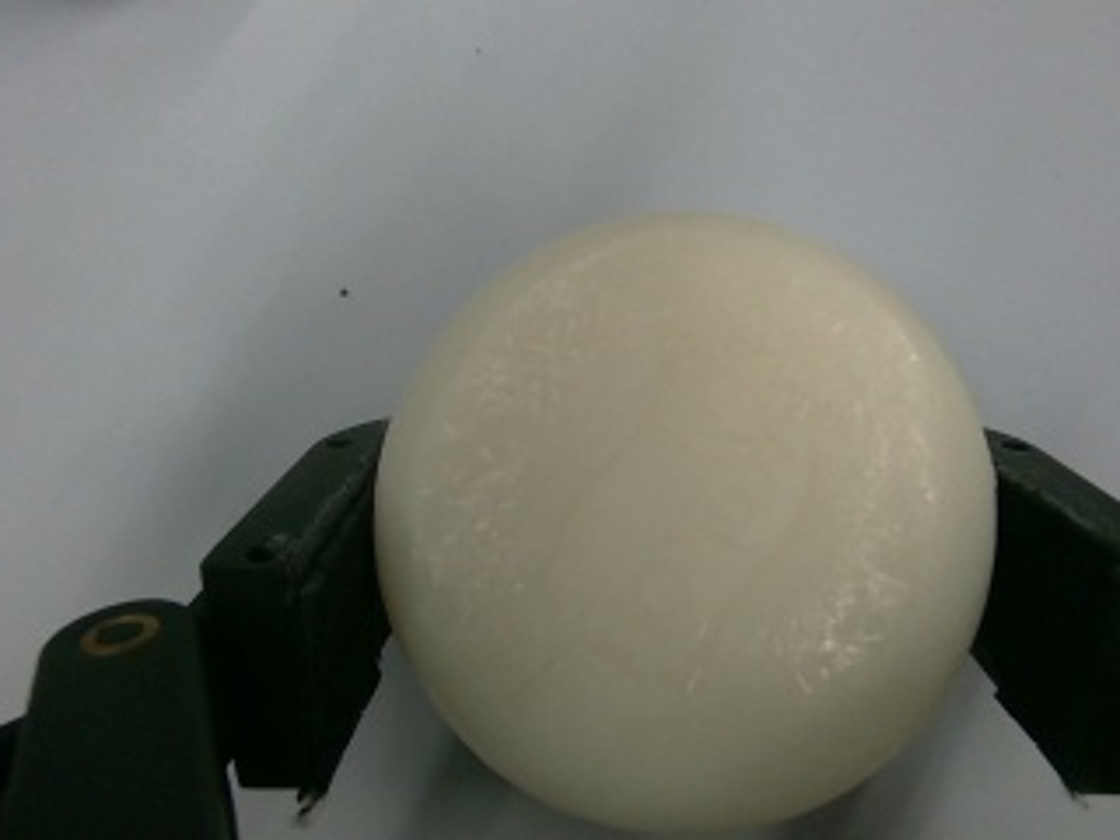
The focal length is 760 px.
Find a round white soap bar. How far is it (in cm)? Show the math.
Position in the image: (687, 481)
Opposite edges: (376, 523), (992, 523)
Size in the image = 992 - 376 = 616 px
Physical size ≈ 5.5 cm
Depth = focal length · physical size / size in the image = 760 · 5.5 / 616 = 6.8 cm
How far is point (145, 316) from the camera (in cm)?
12.0
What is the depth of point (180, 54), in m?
0.129
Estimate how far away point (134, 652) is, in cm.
6.2
